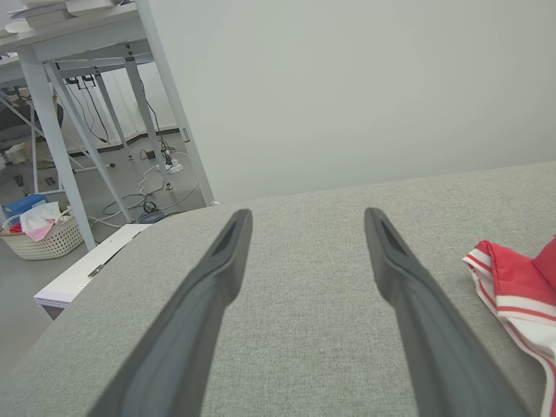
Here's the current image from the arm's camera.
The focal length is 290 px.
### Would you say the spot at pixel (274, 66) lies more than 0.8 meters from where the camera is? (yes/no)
no

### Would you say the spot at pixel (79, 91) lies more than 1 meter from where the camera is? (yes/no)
yes

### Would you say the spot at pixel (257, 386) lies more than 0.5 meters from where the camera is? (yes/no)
no

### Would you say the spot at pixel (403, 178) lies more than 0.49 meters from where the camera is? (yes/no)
yes

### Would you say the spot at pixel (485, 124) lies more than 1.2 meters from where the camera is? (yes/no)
no

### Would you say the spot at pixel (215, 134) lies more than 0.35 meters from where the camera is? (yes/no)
yes

